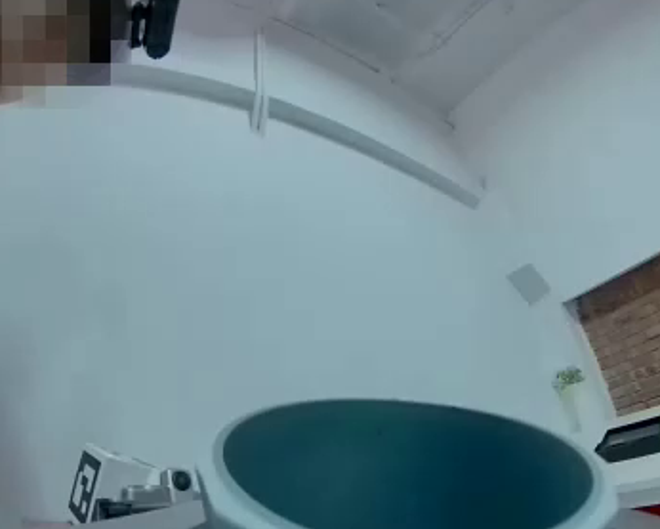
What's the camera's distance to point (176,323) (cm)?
In camera coordinates, point (176,323) has a depth of 52.3 cm.
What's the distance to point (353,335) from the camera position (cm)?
Point (353,335) sits 68.4 cm from the camera.
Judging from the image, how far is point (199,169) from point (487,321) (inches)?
A string stretched from point (199,169) to point (487,321) would measure 41.8 in.
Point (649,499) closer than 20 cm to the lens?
No
